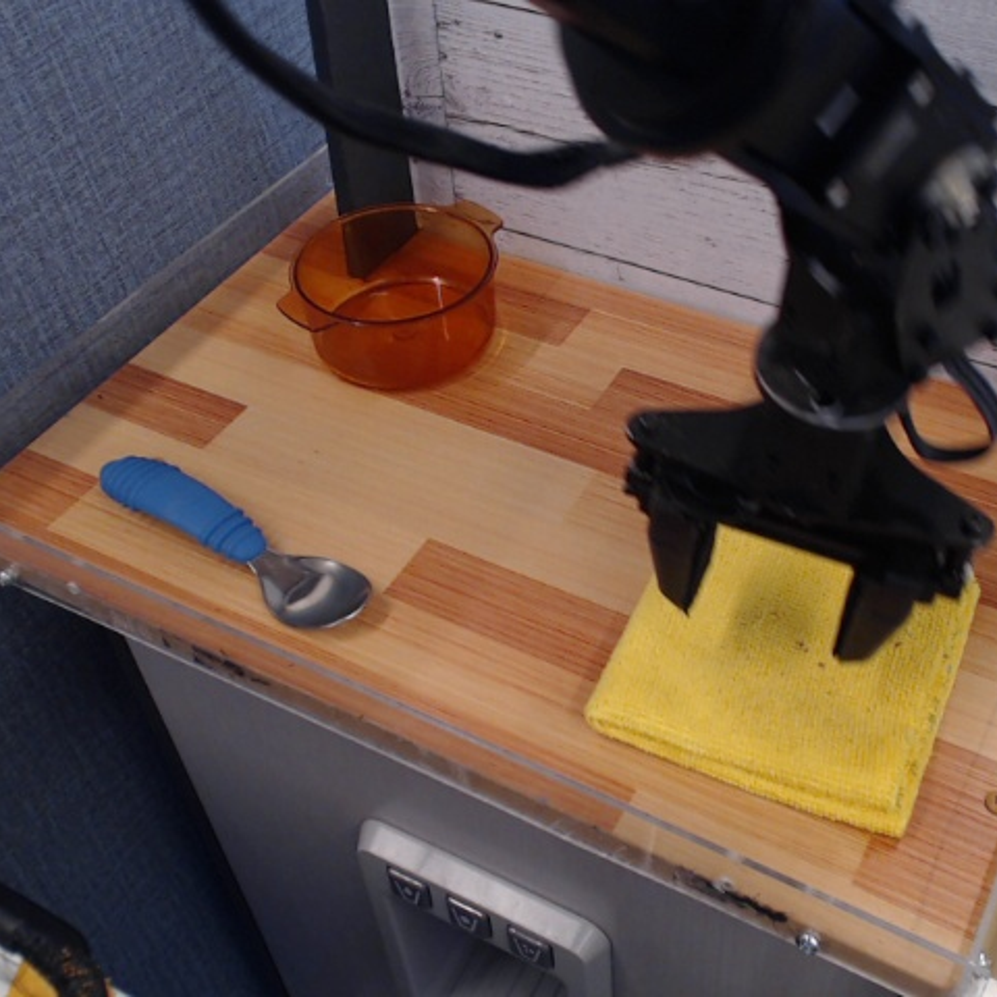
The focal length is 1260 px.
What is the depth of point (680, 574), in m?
0.383
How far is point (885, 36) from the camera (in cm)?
21.8
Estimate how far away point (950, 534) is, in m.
0.336
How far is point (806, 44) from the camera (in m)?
0.185
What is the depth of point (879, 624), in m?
0.362
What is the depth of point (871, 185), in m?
0.234
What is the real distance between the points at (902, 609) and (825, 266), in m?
0.115
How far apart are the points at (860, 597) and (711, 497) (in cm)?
5.1
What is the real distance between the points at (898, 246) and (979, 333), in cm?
5.1
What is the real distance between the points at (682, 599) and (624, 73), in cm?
22.2
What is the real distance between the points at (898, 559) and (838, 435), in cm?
5.1
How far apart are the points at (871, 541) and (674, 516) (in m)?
0.056
